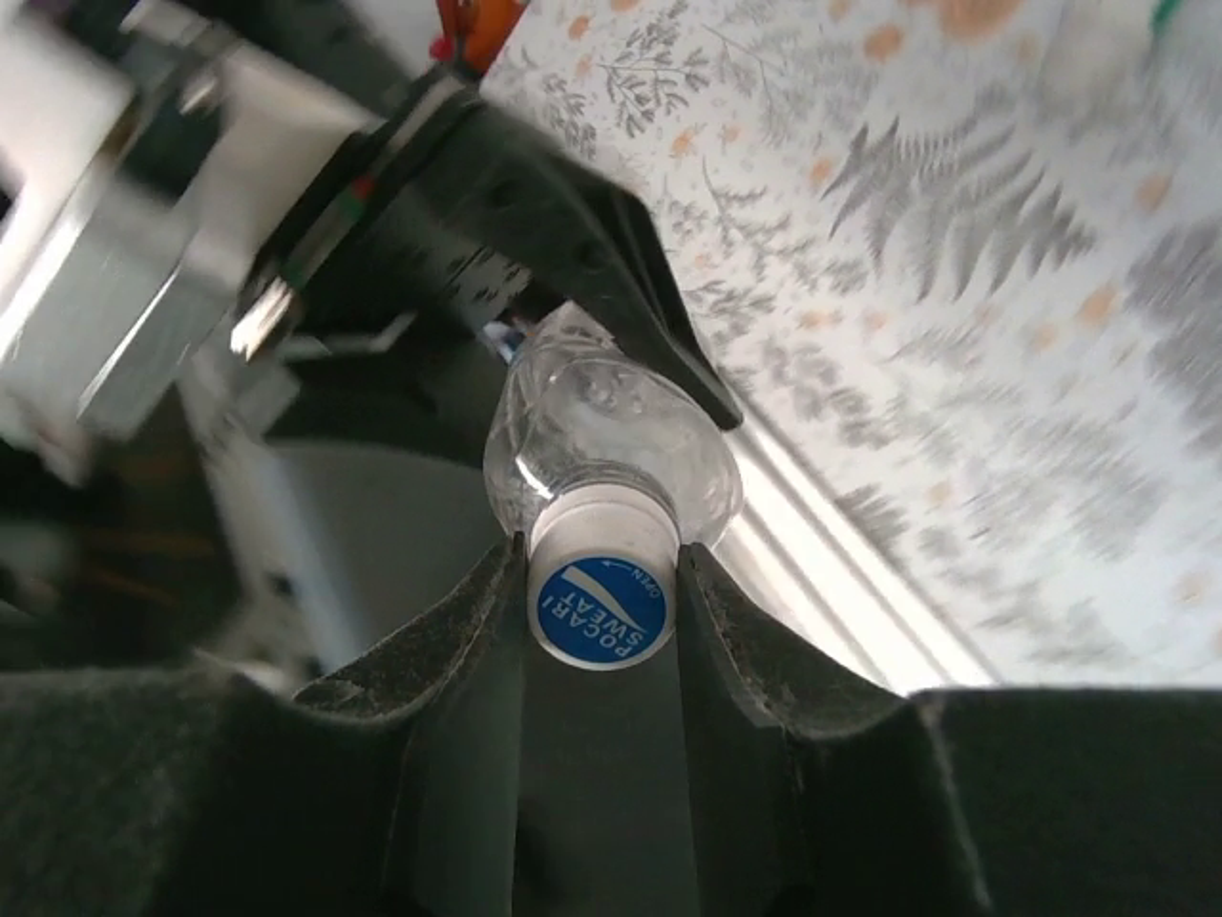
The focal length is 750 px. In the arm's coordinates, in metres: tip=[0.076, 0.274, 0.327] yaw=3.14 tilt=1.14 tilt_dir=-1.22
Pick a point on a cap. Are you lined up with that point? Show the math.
Cap: pixel (596, 608)
Spot straight below the gripper: (606, 552)
Offset right in the image ≈ 0.026 m
Offset up in the image ≈ -0.009 m
Image right, in the arm's axes = (cos(yaw), sin(yaw)) = (cos(3.14), sin(3.14)) = (-1.000, 0.002)
Image up, in the arm's axes = (-sin(yaw), cos(yaw)) = (-0.002, -1.000)
Move = offset right × image right + offset up × image up = 0.026 × (-1.000, 0.002) + (-0.009) × (-0.002, -1.000) = (-0.026, 0.009) m
Target = tip + move = (0.076, 0.274) + (-0.026, 0.009) = (0.050, 0.283) m
Distance to move = √((-0.026)² + 0.009²) = 0.028 m
Lined up (within 0.02 m)? 0.028 ≥ 0.02, so no
